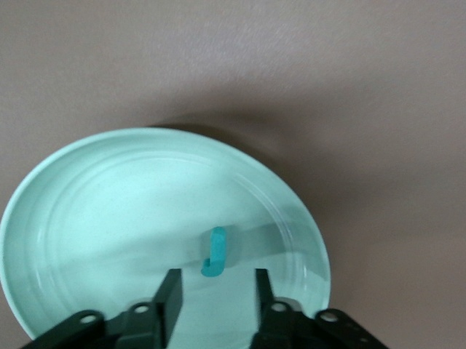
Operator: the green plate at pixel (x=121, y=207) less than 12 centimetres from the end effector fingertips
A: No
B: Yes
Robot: B
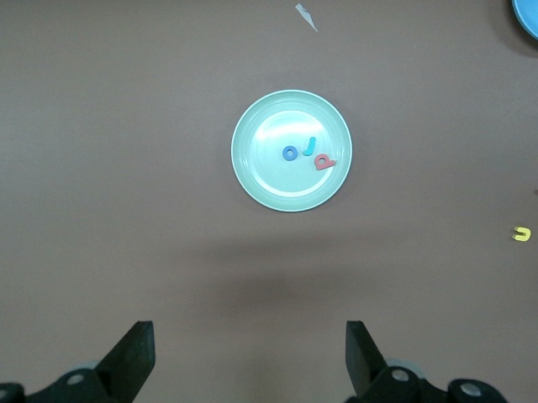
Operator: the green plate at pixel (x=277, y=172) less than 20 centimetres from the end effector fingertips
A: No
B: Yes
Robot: A
